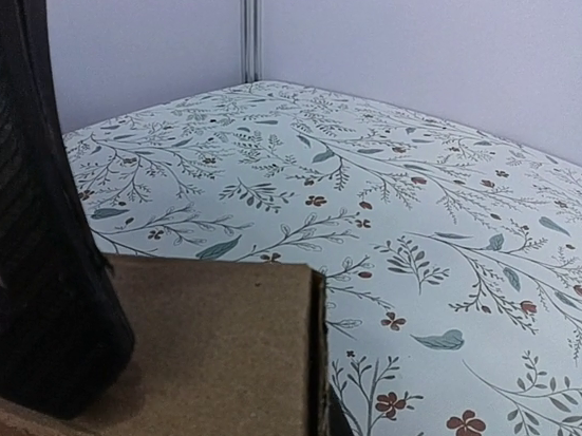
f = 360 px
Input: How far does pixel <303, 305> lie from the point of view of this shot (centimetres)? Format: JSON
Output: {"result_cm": 6}
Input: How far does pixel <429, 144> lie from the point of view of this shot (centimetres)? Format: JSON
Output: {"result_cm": 40}
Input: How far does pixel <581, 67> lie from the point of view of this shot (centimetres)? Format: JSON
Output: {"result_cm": 32}
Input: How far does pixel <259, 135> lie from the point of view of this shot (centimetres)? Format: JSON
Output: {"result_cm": 41}
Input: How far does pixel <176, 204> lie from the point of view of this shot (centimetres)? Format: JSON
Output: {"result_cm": 28}
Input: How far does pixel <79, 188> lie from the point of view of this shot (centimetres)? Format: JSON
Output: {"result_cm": 30}
